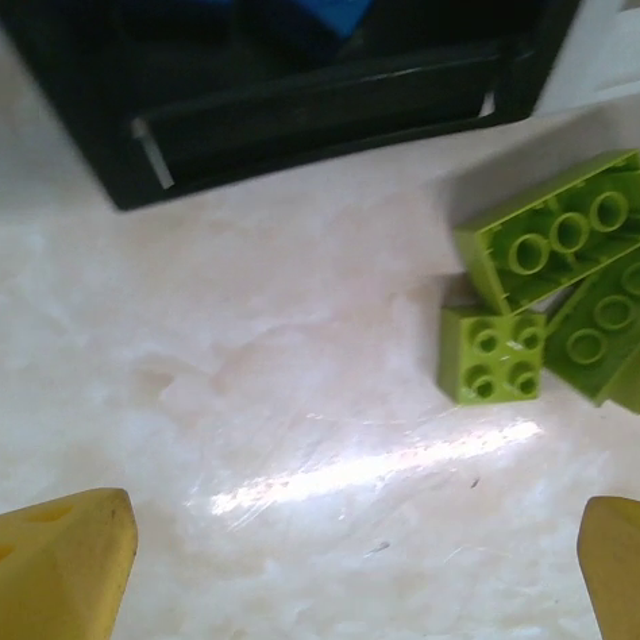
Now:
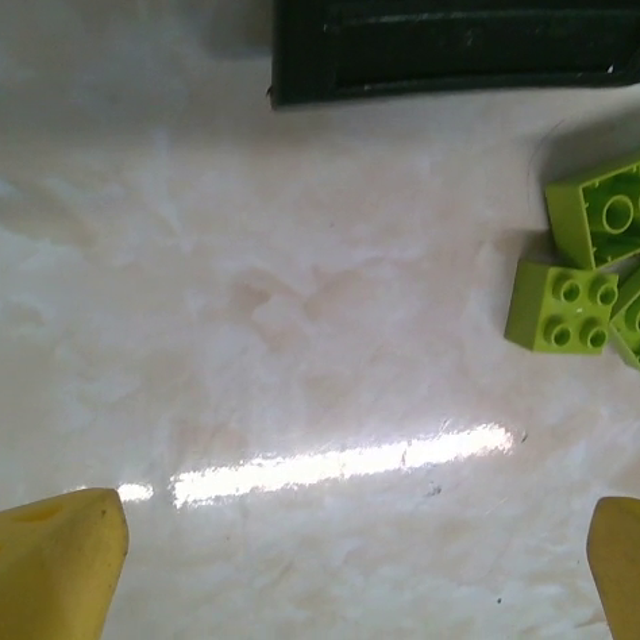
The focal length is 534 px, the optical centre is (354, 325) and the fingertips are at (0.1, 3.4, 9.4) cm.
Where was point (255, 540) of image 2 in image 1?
[199, 610]
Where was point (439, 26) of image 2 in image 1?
[262, 110]
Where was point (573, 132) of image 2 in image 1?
[480, 169]
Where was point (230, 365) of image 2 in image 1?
[143, 448]
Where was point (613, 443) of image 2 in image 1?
[578, 478]
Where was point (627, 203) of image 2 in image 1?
[538, 241]
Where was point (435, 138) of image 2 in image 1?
[323, 199]
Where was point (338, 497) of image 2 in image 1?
[279, 561]
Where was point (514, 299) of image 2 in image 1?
[441, 346]
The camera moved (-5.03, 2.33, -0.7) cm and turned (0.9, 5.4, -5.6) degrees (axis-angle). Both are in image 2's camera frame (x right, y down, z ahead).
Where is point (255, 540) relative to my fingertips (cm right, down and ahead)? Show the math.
In image 1: (199, 610)
Lens distortion: small
Corrected for the turn = (199, 610) rotated by (-0.9, -5.4, 5.6) degrees = (112, 611)
Parallax in x = 112 - 255 = -143 px
Pixels from centre = 112 - 354 = -242 px
Depth = (focal length * move right - pixels from centre * move ahead) / parallax = (534 * (-5.03) - (-242) * (-0.7)) / (-143) = (-2686.02 - 169.4) / (-143) = -2855.42 / (-143) = 20.0 cm
Right of the camera = (x - centre x) * depth / focal length = (255 - 354) * 20.0 / 534 = -3.7 cm
Down from the camera = (y - centre y) * depth / focal length = (540 - 325) * 20.0 / 534 = 8.1 cm
From the fingertips = (right, down, depth) - fingertips = (-3.7, 8.1, 20.0) - (0.1, 3.4, 9.4) = (-3.8, 4.7, 10.6) cm
If I closed now, would that point be between the fingertips? no
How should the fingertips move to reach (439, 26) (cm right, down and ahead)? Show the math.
In image 1: (262, 110)
Lens distortion: small
Corrected for the turn = (262, 110) rotated by (-0.9, -5.4, 5.6) degrees = (232, 105)
Parallax in x = 232 - 439 = -207 px
Pixels from centre = 232 - 354 = -122 px
Depth = (focal length * move right - pixels from centre * move ahead) / parallax = (534 * (-5.03) - (-122) * (-0.7)) / (-207) = (-2686.02 - 85.4) / (-207) = -2771.42 / (-207) = 13.4 cm
Right of the camera = (x - centre x) * depth / focal length = (439 - 354) * 13.4 / 534 = 2.1 cm
Down from the camera = (y - centre y) * depth / focal length = (26 - 325) * 13.4 / 534 = -7.5 cm
From the fingertips = (right, down, depth) - fingertips = (2.1, -7.5, 13.4) - (0.1, 3.4, 9.4) = (2.0, -10.9, 4.0) cm
If I closed now, would that point be between the fingertips? no
